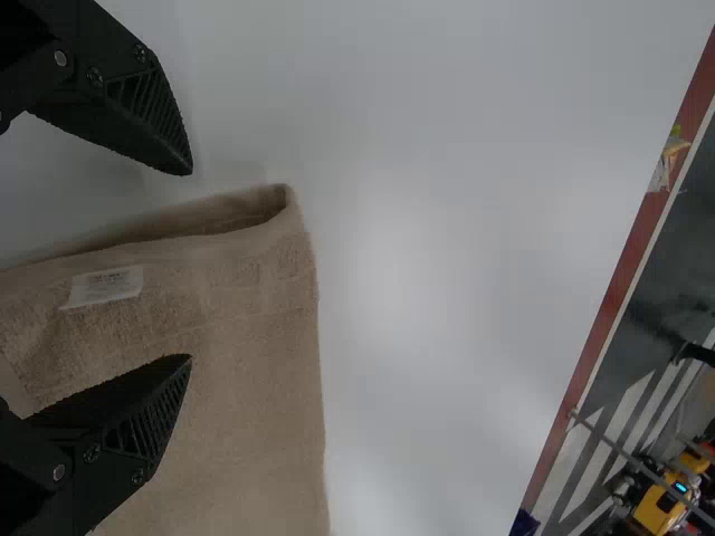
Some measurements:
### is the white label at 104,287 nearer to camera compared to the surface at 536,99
yep

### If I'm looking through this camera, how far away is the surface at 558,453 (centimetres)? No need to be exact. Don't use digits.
three hundred seventy-nine centimetres

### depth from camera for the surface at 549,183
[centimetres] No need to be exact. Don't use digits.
thirty-seven centimetres

